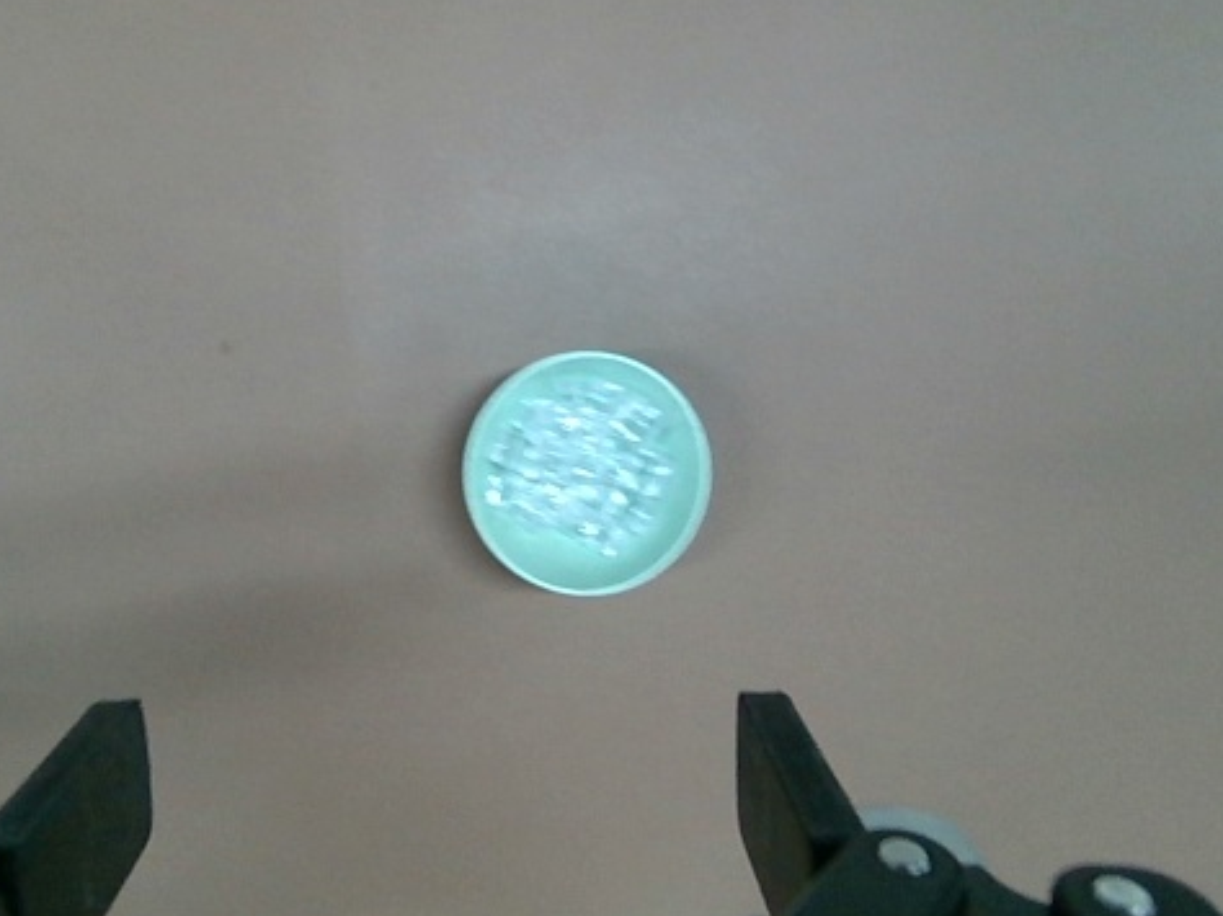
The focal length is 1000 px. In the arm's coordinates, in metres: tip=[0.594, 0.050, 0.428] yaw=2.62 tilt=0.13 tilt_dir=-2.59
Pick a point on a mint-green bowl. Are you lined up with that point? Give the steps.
Mint-green bowl: pixel (586, 424)
Spot straight below the gripper: (438, 453)
Error right in the picture ≈ 0.085 m
Error up in the picture ≈ 0.017 m
Picture right, in the arm's axes = (cos(yaw), sin(yaw)) = (cos(2.62), sin(2.62)) = (-0.867, 0.498)
Picture up, in the arm's axes = (-sin(yaw), cos(yaw)) = (-0.498, -0.867)
Move = error right * picture right + error up * picture up = 0.085 * (-0.867, 0.498) + 0.017 * (-0.498, -0.867) = (-0.082, 0.028) m
Goal = tip + move = (0.594, 0.050) + (-0.082, 0.028) = (0.512, 0.078) m
Length of the move = sqrt((-0.082)^2 + 0.028^2) = 0.087 m
Lined up (within 0.02 m)? 0.087 >= 0.02, so no
